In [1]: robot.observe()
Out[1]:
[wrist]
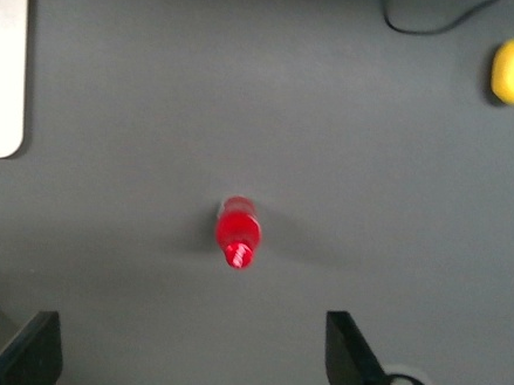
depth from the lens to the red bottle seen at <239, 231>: 48.2 centimeters
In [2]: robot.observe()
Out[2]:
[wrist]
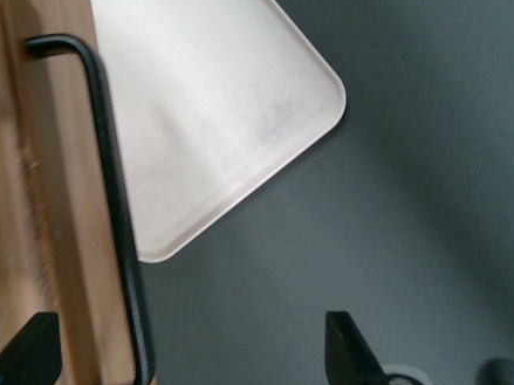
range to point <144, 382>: 19.2 centimeters
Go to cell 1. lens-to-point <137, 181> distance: 61.4 centimeters
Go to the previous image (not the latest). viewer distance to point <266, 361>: 67.8 centimeters
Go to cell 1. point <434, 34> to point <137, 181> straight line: 44.7 centimeters
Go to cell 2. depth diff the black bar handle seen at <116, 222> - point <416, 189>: -25.9 centimeters
